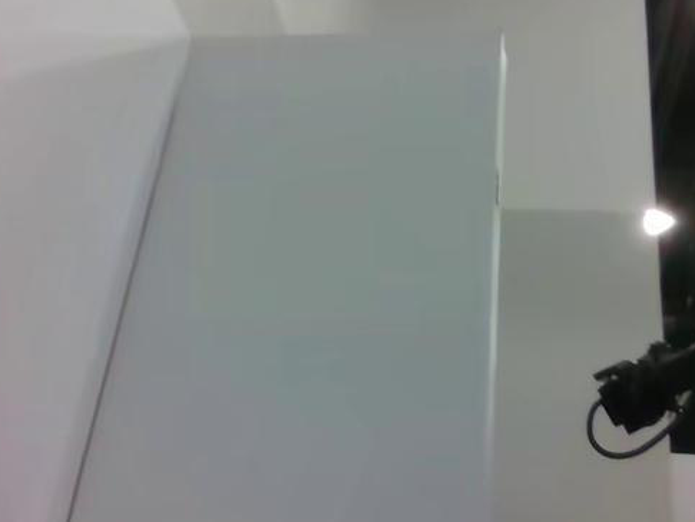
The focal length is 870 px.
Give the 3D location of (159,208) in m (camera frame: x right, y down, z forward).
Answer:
(-0.194, -0.054, 0.908)

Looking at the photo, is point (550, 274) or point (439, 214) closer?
point (439, 214)

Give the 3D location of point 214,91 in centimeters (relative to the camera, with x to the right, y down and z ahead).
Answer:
(-15.0, -19.1, 98.1)

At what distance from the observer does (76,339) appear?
0.78 meters

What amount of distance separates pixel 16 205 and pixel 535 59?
1622 millimetres

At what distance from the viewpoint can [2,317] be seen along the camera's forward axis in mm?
668

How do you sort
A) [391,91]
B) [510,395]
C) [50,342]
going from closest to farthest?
[50,342], [391,91], [510,395]

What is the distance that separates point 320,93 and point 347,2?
1.06 m

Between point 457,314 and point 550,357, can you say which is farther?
point 550,357

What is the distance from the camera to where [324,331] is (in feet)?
2.71

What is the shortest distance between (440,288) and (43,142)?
1.236 ft

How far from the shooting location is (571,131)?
196.0 cm

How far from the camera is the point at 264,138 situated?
0.94 m

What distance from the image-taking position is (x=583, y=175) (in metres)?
1.89

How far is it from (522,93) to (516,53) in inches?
4.98

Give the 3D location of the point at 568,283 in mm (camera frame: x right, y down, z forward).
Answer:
(446, 45, 1763)

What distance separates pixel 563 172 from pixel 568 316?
1.157ft

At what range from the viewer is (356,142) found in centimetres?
93.1

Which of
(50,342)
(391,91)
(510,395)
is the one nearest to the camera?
(50,342)

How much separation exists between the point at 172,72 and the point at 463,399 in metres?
0.48

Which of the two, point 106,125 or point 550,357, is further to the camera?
point 550,357

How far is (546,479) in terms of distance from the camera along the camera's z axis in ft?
5.16

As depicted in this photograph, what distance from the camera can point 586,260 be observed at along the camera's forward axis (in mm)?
1786
